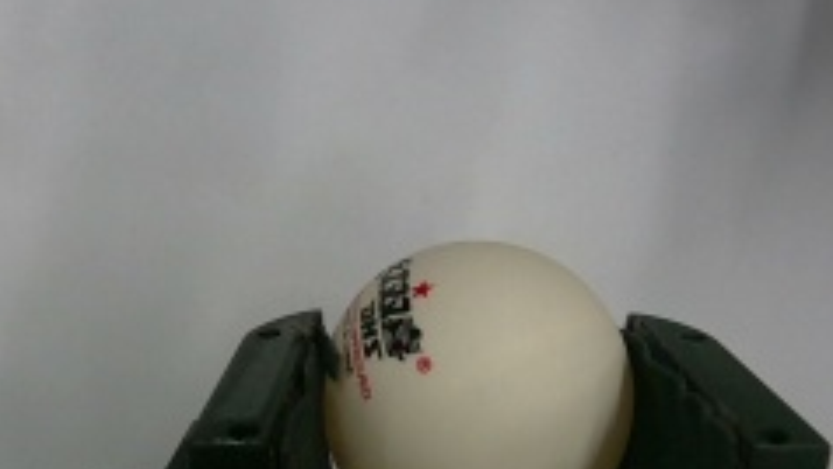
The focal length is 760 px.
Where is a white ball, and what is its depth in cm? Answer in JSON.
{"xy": [481, 390], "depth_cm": 7.9}
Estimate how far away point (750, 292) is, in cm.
19.0
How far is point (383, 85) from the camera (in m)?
0.191
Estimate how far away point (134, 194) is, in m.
0.184
